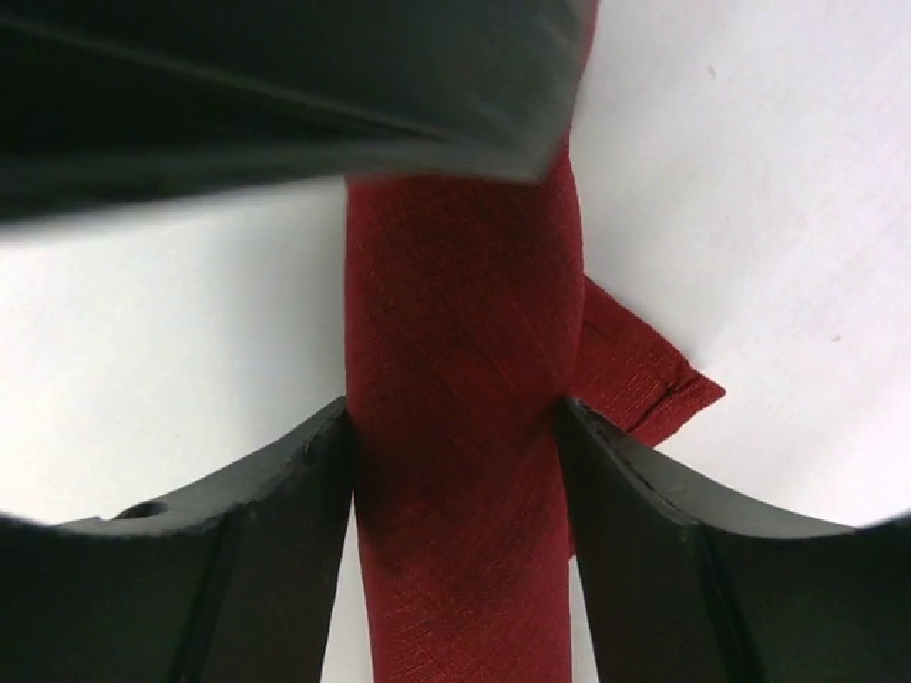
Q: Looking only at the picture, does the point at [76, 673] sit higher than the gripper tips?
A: no
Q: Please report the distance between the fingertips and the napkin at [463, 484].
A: roughly 0.024 metres
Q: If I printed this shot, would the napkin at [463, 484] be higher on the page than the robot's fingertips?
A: no
